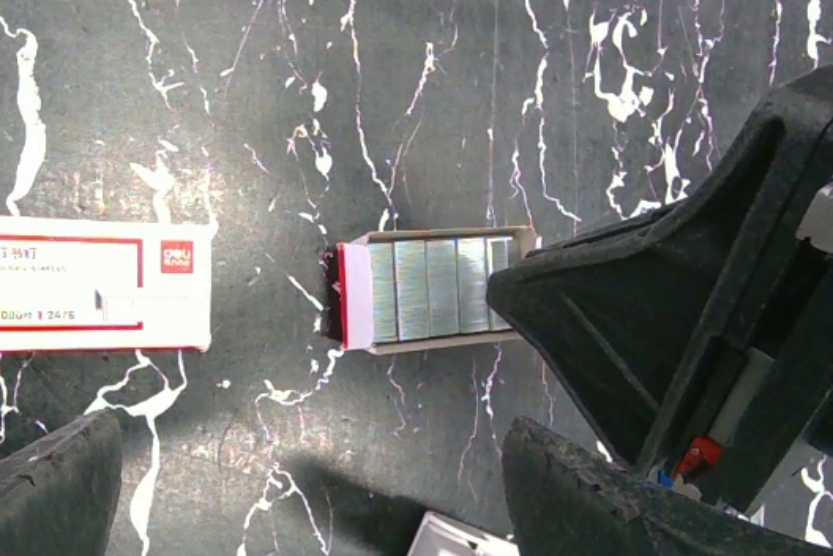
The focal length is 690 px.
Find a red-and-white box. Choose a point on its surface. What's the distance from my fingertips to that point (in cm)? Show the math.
Where the fingertips would meet: at (309, 431), depth ≈ 14.9 cm
Red-and-white box: at (74, 283), depth ≈ 19.4 cm
Ahead = object depth − fingertip depth = 19.4 − 14.9 = 4.5 cm
Right of the fingertips ≈ -6.8 cm
Down from the fingertips ≈ -3.6 cm
Total distance = √(ahead² + right² + down²) = √(4.5² + (-6.8)² + (-3.6)²) = 8.9 cm
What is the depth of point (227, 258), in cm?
22.5
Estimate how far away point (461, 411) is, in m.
0.264
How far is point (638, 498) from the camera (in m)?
0.095
